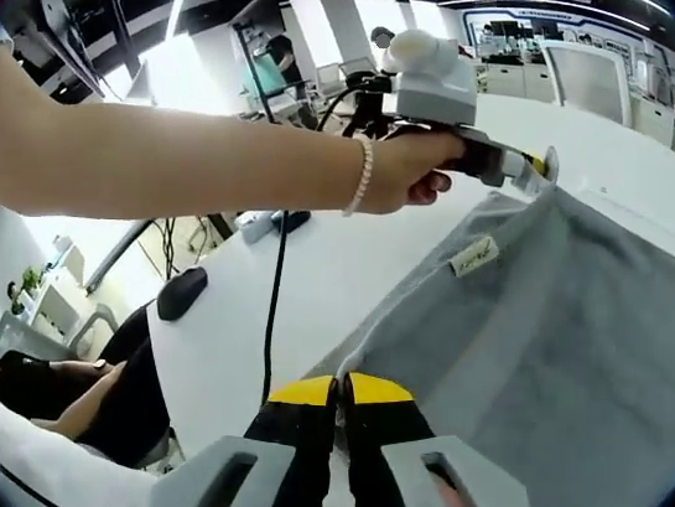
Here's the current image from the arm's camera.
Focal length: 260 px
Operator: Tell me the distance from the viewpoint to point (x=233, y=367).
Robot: 9.0 inches
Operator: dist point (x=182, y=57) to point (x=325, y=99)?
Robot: 104.5 inches
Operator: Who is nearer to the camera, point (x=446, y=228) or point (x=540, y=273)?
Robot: Point (x=540, y=273)
